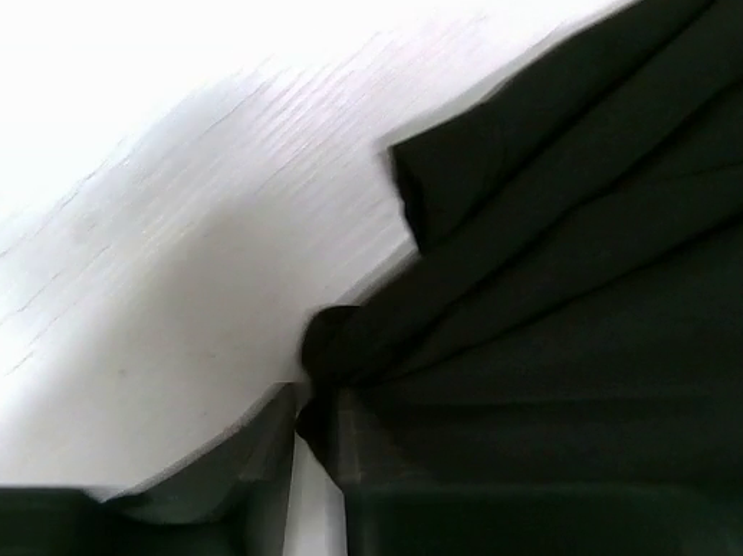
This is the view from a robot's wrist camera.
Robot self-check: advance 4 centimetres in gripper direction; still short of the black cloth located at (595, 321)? No.
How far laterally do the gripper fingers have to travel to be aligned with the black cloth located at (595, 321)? 7.4 centimetres right.
